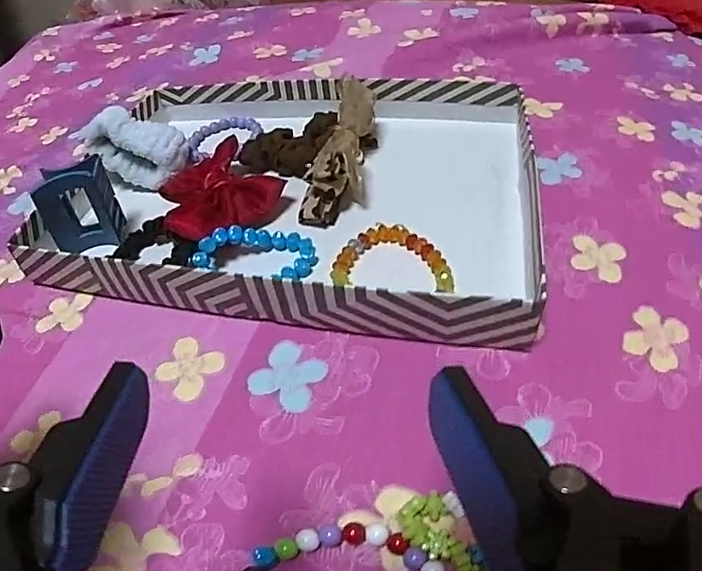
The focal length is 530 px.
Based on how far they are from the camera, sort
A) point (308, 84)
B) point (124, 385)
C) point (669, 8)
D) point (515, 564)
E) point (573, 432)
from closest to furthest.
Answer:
point (515, 564) < point (124, 385) < point (573, 432) < point (308, 84) < point (669, 8)

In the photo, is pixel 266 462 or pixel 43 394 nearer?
pixel 266 462

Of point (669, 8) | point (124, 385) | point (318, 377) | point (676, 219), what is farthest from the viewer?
point (669, 8)

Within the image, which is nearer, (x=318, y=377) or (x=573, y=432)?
(x=573, y=432)

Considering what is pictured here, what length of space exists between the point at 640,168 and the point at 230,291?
304 millimetres

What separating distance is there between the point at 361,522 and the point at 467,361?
0.094m

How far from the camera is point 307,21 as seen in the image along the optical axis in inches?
25.19

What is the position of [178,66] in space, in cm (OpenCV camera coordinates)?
(-21.1, -27.2, 58.3)

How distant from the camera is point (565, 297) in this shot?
0.890ft

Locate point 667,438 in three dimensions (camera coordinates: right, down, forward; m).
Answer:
(0.148, 0.073, 0.203)

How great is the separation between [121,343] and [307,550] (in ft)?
0.537

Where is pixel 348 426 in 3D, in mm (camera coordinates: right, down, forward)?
(0, 64, 233)

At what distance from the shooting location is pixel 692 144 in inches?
14.08

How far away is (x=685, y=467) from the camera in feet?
0.630

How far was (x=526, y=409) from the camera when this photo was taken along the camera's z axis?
0.750 ft

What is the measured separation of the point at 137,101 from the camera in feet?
1.741

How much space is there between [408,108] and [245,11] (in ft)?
1.589

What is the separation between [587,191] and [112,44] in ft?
2.414

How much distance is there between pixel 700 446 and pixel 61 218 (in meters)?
0.398

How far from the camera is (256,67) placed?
1.780 feet

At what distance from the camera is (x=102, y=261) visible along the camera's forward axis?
0.274 meters

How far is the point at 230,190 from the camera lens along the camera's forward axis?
33.8 centimetres

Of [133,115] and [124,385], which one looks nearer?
[124,385]
